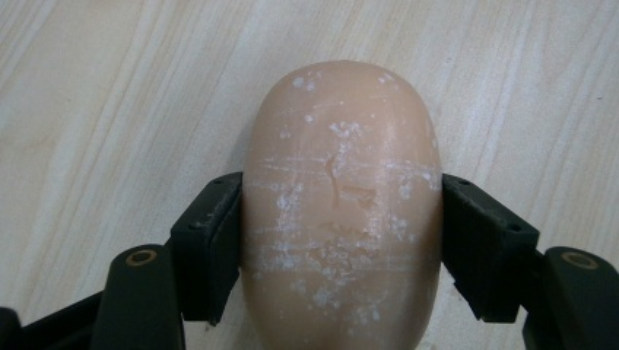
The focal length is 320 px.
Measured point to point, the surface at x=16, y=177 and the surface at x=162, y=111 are 61 millimeters apart.
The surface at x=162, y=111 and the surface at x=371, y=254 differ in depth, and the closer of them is the surface at x=371, y=254.
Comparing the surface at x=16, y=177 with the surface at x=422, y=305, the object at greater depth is the surface at x=16, y=177.
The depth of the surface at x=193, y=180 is 121 millimeters.
